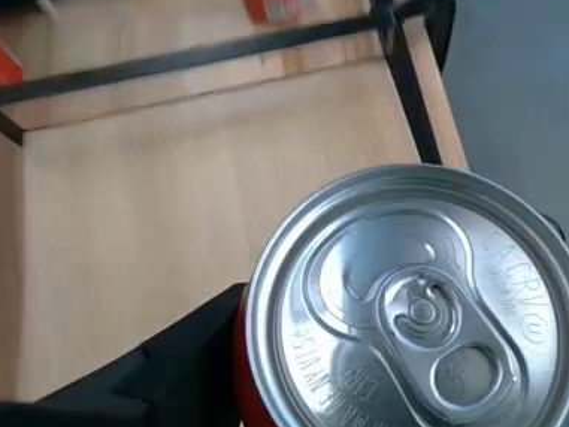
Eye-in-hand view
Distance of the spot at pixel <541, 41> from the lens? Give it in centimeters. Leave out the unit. 140.6
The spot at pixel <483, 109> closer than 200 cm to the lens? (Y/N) Y
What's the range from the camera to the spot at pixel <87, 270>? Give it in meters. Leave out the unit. 0.240
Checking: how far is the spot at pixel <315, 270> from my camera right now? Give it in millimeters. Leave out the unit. 79
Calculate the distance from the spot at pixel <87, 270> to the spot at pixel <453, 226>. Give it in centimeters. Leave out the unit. 19.9
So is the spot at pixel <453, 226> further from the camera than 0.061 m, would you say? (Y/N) Y
